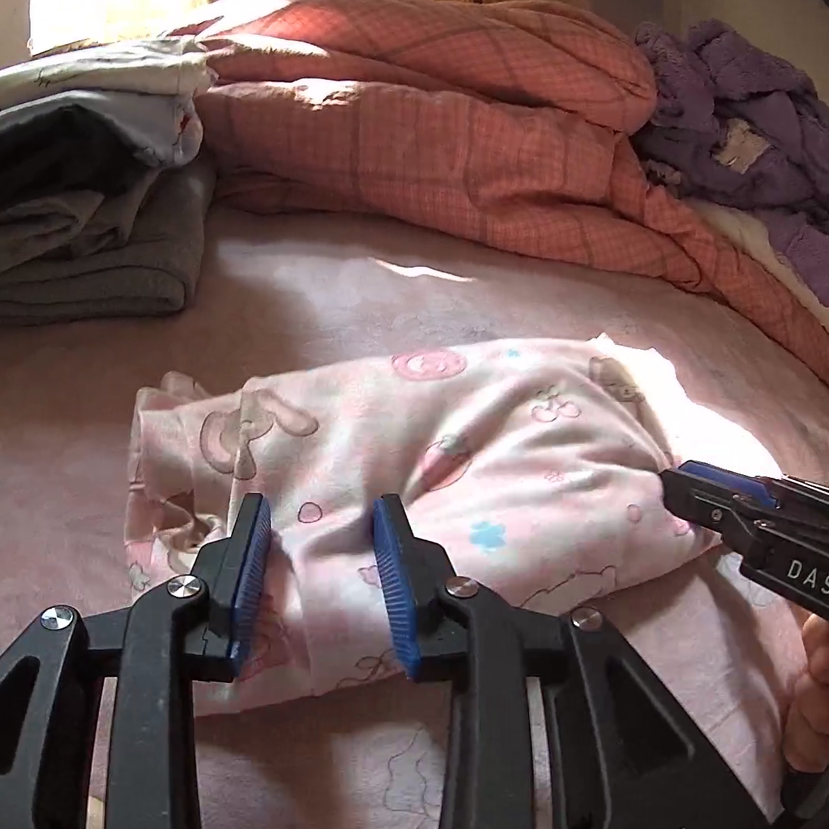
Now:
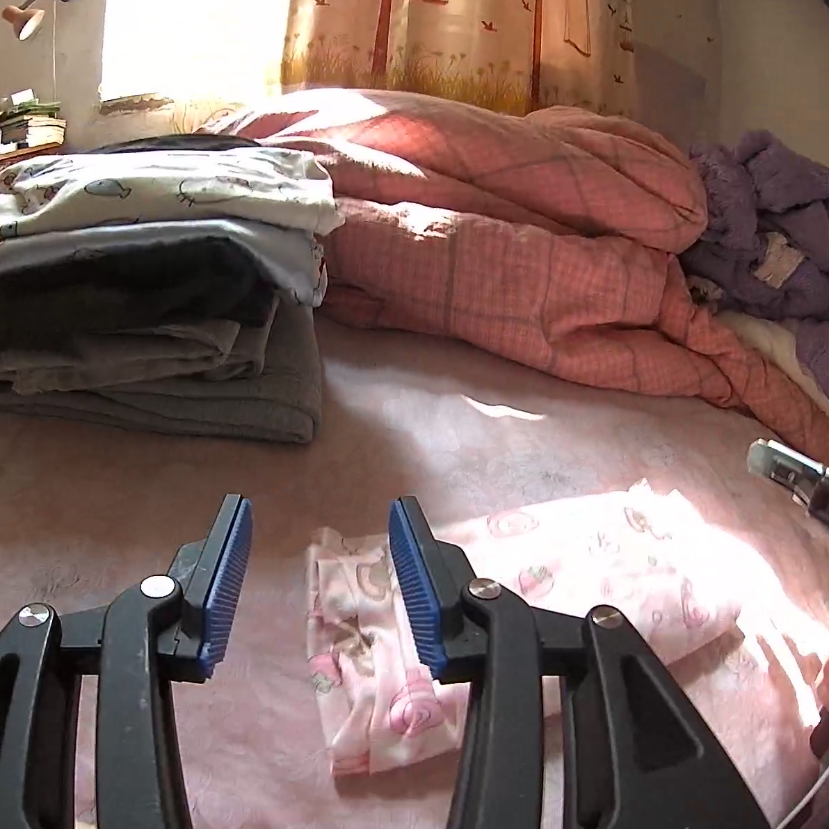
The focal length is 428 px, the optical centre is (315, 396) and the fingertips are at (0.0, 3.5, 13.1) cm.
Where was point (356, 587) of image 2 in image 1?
[195, 449]
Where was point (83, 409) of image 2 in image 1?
out of view
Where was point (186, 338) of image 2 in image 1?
[47, 213]
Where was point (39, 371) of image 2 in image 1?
out of view
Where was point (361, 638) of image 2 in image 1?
[196, 524]
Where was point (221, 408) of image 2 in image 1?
[89, 284]
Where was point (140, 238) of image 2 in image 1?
out of view
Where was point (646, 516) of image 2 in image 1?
[605, 372]
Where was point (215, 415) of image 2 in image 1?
[83, 292]
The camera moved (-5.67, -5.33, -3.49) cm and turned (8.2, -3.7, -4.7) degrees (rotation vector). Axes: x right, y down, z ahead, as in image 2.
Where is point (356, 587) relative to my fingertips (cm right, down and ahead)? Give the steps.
Same point in image 1: (195, 449)
Lens distortion: small
Corrected for the turn = (195, 449) rotated by (-8.2, 3.7, 4.7) degrees = (215, 502)
Parallax in x = 215 − 356 = -141 px
Pixels from centre = 215 − 315 = -100 px
Depth = (focal length × move right − pixels from centre × move ahead) ÷ parallax = (428 × (-5.67) − (-100) × (-3.49)) ÷ (-141) = (-2426.76 − 349) ÷ (-141) = -2775.76 ÷ (-141) = 19.7 cm
Right of the camera ≈ 2.0 cm
Down from the camera ≈ 9.5 cm
Offset = (right, down, depth) − fingertips = (2.0, 9.5, 19.7) − (0.0, 3.5, 13.1) = (2.0, 6.0, 6.6) cm
Between the fingers? no
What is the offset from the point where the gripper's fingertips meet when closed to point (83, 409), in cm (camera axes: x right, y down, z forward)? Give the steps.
Same point in image 1: out of view, so can't triangulate
Estimated depth ≈ 28.6 cm
Right of the camera ≈ -17.4 cm
Down from the camera ≈ 1.0 cm
Offset = (right, down, depth) − fingertips = (-17.4, 1.0, 28.6) − (0.0, 3.5, 13.1) = (-17.4, -2.5, 15.5) cm
Between the fingers? no
